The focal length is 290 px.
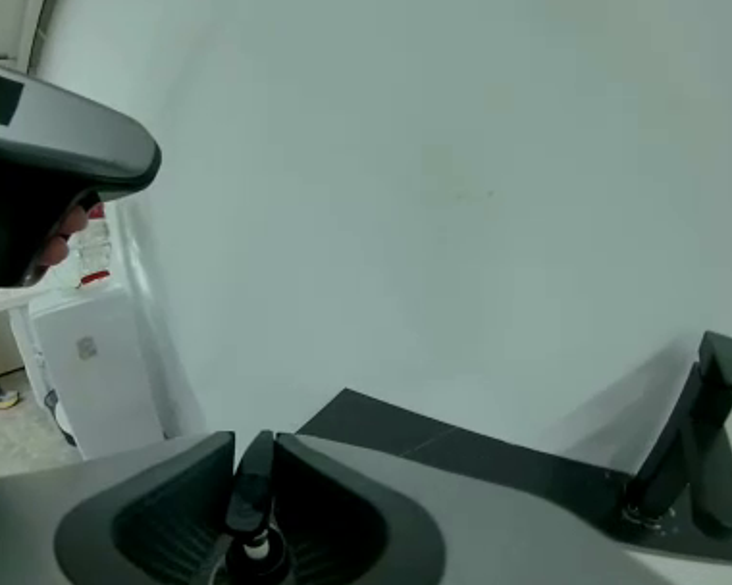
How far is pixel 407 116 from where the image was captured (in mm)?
315

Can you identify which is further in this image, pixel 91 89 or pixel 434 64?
pixel 91 89

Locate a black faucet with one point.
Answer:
[690,430]

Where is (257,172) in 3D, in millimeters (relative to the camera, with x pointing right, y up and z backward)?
(-167, 199, -428)

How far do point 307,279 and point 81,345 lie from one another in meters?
0.70

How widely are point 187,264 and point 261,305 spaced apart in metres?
0.25

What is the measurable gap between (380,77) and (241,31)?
0.28 m

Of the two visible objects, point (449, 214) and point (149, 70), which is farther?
point (149, 70)

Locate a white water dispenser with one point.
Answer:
[101,362]

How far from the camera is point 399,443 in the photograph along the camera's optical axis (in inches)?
14.13

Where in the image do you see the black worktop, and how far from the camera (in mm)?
(463, 451), 349 mm

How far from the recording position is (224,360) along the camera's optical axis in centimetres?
60.0

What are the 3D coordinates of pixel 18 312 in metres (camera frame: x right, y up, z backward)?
(-1.526, -0.096, -0.700)

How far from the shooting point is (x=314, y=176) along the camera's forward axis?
38.7 centimetres

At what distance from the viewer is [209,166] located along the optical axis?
472 millimetres

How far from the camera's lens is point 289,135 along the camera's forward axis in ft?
1.26

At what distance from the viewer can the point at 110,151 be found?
0.08 meters

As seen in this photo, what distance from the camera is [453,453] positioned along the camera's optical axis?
1.139 feet

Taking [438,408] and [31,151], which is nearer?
[31,151]

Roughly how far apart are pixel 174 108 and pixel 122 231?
1.687ft
